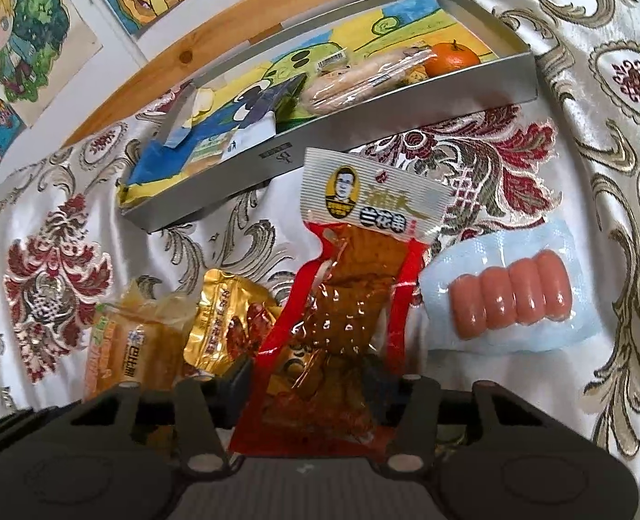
What's the camera's distance to the spot at pixel (393, 352)? (Unit: cm) Return JSON.
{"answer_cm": 14.8}
Which sits in front relative to the camera, the spot at pixel (133, 416) or the spot at pixel (466, 295)? Return JSON.
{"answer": "spot at pixel (133, 416)"}
Give an estimate of the distance between the spot at pixel (393, 352) and the spot at pixel (162, 330). (Unit: cm) Return JSON.
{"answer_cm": 12.6}
Taking the spot at pixel (424, 402) as the closer one, how much farther is the spot at pixel (577, 413)? (Unit: cm) Return JSON.
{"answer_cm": 2.3}
what depth is the spot at pixel (162, 330) at
(Unit: cm) Return JSON.
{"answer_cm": 17.6}
distance camera the spot at pixel (97, 42)
(Unit: cm) Return JSON.
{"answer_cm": 38.5}
